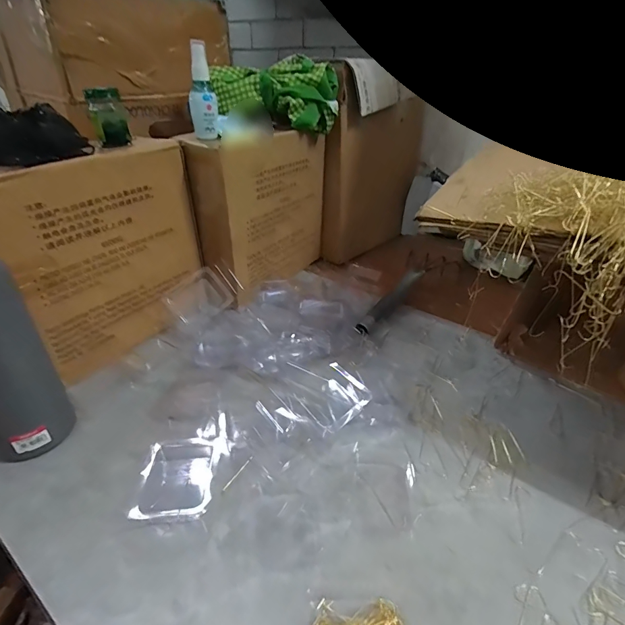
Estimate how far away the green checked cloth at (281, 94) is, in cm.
65.0
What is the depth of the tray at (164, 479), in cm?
40.0
